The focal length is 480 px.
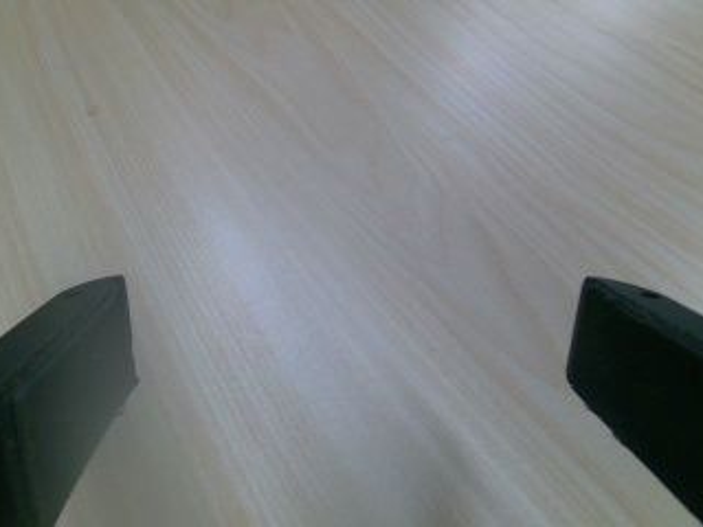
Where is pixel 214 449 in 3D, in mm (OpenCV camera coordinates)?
(-41, 55, 139)

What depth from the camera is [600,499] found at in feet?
0.466

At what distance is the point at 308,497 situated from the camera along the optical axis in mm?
135

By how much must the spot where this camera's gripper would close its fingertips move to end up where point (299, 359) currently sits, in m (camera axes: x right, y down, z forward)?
(-0.015, 0.025, 0.043)

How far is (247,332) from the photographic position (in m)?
0.159

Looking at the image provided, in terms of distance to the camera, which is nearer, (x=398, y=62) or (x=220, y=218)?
(x=220, y=218)

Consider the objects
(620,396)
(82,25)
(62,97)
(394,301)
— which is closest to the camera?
(620,396)

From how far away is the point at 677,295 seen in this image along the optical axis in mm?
181

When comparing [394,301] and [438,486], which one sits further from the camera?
[394,301]

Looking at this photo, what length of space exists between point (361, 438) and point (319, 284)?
54 millimetres

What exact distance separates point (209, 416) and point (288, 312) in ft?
0.139

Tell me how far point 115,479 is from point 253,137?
14.3cm

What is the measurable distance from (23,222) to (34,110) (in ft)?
0.215

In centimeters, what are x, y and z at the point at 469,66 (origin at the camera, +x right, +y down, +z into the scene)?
(5.8, -9.8, 24.3)

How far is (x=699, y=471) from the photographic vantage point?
75mm

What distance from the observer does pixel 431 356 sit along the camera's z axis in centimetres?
16.0

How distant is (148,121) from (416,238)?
0.426 feet

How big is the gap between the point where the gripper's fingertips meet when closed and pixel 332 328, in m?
0.052

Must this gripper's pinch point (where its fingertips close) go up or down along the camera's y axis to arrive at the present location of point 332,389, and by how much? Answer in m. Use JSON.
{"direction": "down", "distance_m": 0.034}

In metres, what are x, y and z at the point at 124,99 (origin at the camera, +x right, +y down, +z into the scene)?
(-0.106, -0.077, 0.214)

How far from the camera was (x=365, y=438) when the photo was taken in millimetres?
145

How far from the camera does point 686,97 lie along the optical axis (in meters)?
0.240

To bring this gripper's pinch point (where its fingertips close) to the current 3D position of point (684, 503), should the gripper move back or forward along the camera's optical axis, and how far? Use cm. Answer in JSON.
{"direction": "back", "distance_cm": 3.5}

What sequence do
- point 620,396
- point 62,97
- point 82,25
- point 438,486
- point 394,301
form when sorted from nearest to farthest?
point 620,396, point 438,486, point 394,301, point 62,97, point 82,25

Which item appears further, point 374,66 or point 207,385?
point 374,66

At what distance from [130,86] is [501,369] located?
8.00 inches

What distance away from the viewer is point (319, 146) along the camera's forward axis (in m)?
0.207
